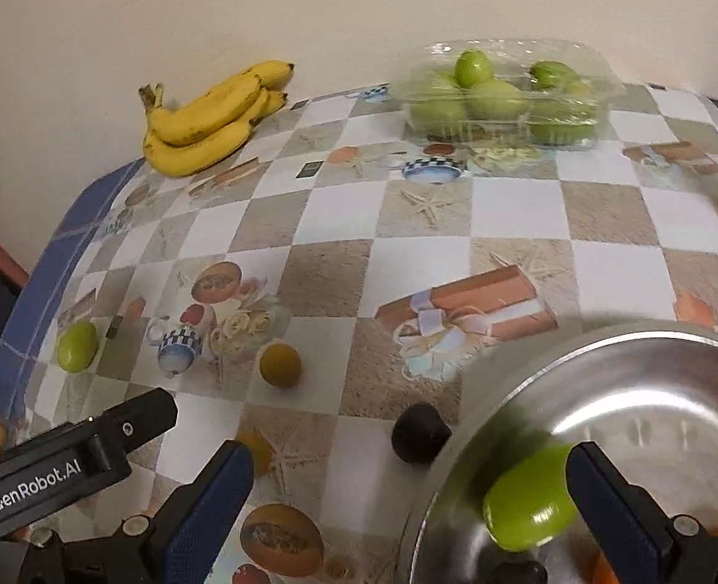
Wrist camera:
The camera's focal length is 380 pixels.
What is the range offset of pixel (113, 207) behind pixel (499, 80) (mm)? 205
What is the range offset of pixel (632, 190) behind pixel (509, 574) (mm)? 107
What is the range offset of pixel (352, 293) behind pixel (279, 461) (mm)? 47
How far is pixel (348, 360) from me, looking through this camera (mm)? 221
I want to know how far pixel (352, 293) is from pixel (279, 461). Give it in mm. 113
